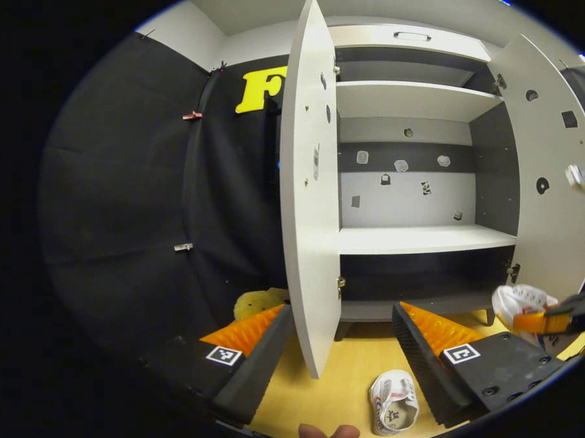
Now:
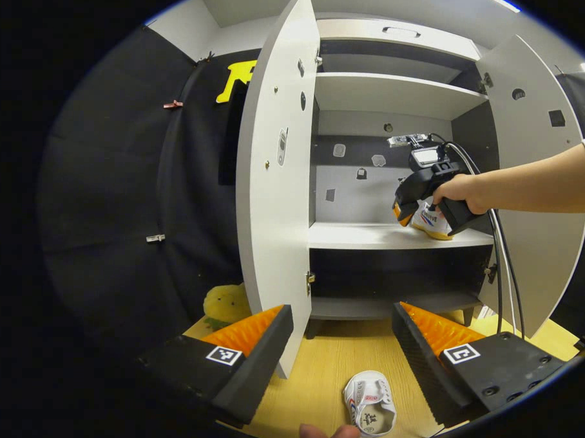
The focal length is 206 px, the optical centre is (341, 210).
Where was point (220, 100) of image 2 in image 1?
[239, 110]
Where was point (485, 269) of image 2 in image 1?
[508, 269]
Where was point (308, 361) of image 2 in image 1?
[336, 361]
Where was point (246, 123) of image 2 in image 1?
[285, 143]
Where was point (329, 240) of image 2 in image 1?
[358, 245]
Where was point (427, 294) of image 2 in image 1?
[453, 295]
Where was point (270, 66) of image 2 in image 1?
[299, 85]
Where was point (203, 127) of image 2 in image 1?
[225, 138]
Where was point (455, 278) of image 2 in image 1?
[479, 278]
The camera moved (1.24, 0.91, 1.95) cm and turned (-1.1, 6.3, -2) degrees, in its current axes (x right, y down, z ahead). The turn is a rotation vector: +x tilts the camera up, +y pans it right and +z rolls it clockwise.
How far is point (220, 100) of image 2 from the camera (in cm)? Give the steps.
In image 1: (239, 110)
Lens distortion: too large to triangulate
Depth by eye ~ 74.0 cm
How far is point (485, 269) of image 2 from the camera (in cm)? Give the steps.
In image 1: (508, 269)
Lens distortion: too large to triangulate
Depth by eye ~ 41.7 cm
